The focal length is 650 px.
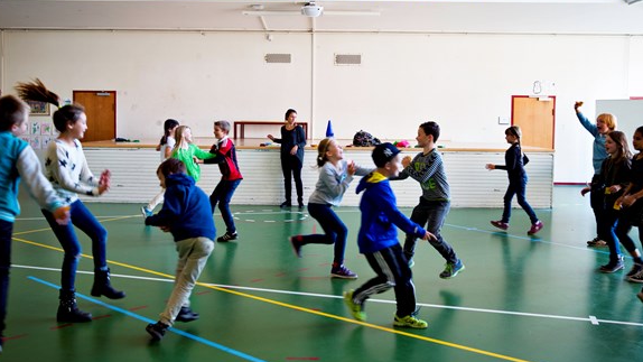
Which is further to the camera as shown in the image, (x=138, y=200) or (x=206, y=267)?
(x=138, y=200)

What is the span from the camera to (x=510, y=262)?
7.25 metres

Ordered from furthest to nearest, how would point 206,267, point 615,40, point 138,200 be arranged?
point 615,40 > point 138,200 > point 206,267

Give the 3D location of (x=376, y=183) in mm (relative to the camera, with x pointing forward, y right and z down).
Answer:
(4700, 403, 16)

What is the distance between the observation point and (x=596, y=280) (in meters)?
6.41

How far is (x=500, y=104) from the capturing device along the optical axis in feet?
57.4

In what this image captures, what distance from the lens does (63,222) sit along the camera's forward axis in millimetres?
3962

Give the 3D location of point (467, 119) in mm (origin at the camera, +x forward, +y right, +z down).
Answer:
(17570, 3972, -1674)

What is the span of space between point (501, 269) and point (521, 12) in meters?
9.44

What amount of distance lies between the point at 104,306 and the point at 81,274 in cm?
127

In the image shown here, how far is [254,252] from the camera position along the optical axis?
25.1 feet

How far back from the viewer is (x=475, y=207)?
1231cm

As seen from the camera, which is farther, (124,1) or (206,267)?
(124,1)

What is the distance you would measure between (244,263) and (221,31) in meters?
11.8

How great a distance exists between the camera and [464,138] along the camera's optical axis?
17.6 m

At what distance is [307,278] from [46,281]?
2.47 metres

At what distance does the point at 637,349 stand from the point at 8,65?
58.1ft

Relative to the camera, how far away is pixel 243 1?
46.1 ft

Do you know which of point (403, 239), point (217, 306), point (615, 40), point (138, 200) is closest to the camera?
point (217, 306)

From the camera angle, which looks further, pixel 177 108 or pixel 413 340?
pixel 177 108

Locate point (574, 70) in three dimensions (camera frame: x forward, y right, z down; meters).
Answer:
(17.33, 6.78, -2.98)

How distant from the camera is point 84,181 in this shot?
4.97 meters

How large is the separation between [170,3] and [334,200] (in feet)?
32.0
